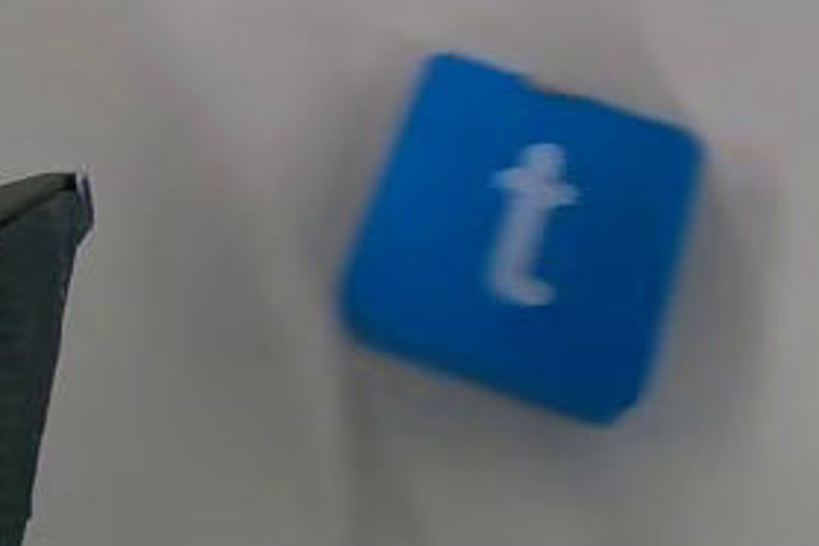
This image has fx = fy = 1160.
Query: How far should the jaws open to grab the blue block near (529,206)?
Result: 0.032 m
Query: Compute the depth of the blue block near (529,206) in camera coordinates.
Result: 0.121 m
